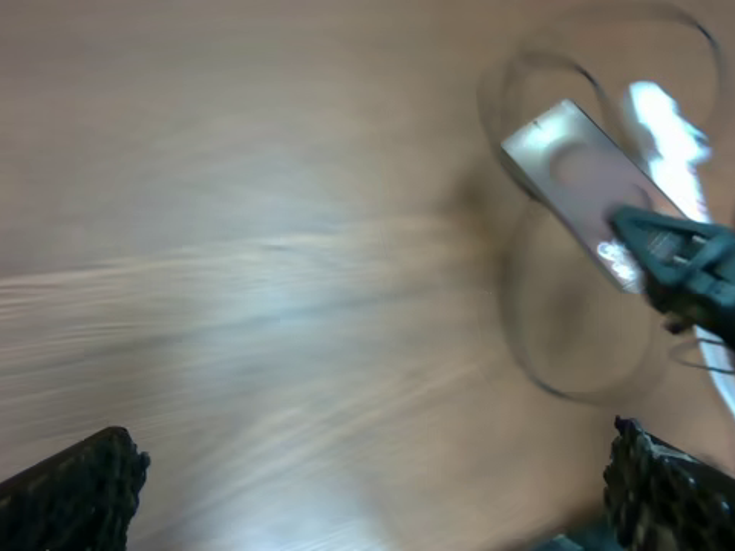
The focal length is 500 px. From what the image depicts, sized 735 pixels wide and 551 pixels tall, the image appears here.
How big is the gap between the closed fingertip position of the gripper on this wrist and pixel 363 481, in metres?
0.427

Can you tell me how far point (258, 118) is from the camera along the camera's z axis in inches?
19.70

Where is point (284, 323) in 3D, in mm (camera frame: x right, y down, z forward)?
(-80, 47, 482)

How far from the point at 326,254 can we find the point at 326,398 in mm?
142

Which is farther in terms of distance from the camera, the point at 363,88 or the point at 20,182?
the point at 363,88

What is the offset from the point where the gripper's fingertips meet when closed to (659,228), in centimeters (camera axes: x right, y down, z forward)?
(22.7, -7.0, 28.7)

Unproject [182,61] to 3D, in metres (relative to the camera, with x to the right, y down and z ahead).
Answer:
(-0.178, -0.207, 0.484)

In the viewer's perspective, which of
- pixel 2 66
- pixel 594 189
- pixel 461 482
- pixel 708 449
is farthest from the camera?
pixel 708 449

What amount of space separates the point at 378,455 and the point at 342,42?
437 millimetres

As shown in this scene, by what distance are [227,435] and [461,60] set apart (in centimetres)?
48.6

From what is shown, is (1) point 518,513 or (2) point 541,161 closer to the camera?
(2) point 541,161

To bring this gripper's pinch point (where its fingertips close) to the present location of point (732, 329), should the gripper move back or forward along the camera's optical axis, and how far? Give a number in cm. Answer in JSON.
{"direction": "forward", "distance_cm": 24.9}

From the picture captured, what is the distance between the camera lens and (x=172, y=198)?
0.465 meters

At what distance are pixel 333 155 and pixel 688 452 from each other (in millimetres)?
582

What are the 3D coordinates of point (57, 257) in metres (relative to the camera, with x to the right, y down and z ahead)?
(-0.265, -0.015, 0.429)

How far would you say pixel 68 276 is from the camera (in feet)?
1.410

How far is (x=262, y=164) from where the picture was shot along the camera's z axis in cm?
49.6

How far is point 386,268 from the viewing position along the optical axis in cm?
52.3

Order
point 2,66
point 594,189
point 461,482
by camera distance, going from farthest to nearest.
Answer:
point 461,482, point 2,66, point 594,189

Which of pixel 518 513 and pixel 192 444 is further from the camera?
pixel 518 513

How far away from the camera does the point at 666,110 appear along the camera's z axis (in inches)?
25.89

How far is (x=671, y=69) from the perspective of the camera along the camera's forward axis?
27.61 inches

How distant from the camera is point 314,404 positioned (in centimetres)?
48.2

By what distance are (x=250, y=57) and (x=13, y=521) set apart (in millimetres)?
513

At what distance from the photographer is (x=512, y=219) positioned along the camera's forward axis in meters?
0.581

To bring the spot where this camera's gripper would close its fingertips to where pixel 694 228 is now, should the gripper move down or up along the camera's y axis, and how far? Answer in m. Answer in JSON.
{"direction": "up", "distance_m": 0.069}

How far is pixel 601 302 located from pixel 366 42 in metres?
0.416
